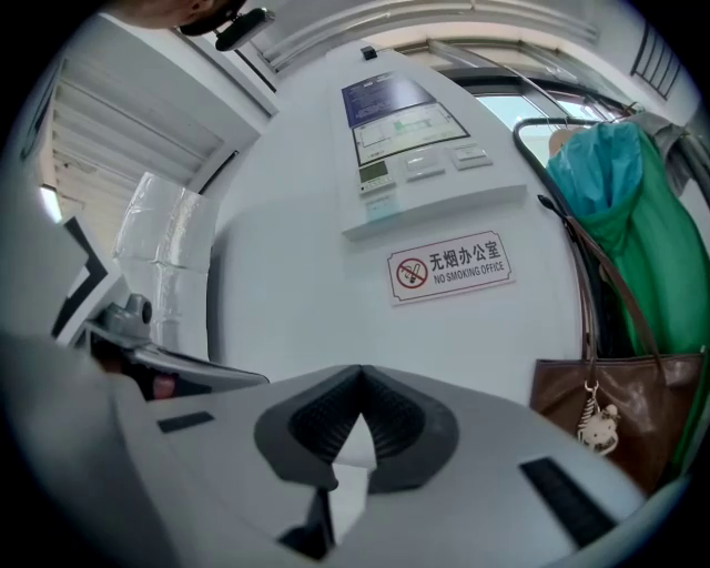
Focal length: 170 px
Between the no-smoking sign at 449,267 and the spot at 333,153, the distance is 519 millimetres.
From the viewpoint of this photo, the spot at 464,182 is 277 millimetres away.
distance from the spot at 300,163 to the wall control panel at 423,165 is roughly 477 millimetres
In this image, the depth of the wall control panel at 423,165 is roughly 314 millimetres.
Measured point to point, the spot at 464,182 and the spot at 458,288 are 218 millimetres apart.
